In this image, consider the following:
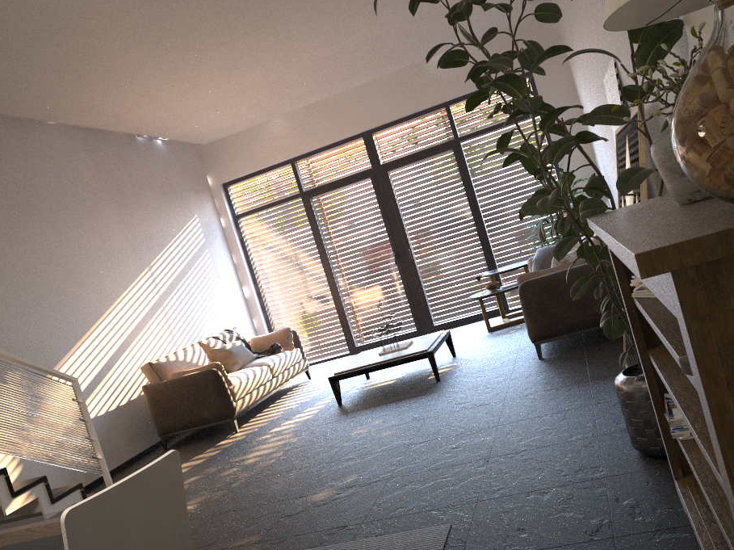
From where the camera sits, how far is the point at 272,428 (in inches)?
262

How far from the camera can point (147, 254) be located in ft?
27.4

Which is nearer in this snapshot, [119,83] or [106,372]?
[119,83]

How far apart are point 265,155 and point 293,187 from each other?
59 centimetres

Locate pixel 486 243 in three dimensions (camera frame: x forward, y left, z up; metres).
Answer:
(9.56, -1.59, 0.42)

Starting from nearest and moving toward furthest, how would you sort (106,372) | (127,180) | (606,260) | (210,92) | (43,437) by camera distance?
1. (606,260)
2. (43,437)
3. (106,372)
4. (210,92)
5. (127,180)

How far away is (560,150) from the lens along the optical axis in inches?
118

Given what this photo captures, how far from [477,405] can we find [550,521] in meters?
2.25

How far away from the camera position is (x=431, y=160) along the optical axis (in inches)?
382

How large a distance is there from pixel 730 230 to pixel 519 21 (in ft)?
9.25

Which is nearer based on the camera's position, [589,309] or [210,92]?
[589,309]

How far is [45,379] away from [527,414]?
3320mm

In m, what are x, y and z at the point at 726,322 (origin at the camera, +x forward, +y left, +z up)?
(1.07, -0.53, -0.07)

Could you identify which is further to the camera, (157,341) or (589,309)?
(157,341)

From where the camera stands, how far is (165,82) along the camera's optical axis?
686 cm

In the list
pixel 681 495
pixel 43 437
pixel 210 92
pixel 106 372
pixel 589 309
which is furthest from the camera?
pixel 210 92

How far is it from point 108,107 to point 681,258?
22.7 ft

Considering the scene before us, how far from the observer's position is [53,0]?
15.1ft

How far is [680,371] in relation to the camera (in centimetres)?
237

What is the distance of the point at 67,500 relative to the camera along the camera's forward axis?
489 centimetres

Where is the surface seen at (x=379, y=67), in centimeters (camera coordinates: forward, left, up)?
(878, -15, 251)

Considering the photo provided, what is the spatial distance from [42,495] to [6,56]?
123 inches

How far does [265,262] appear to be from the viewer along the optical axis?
1049 centimetres
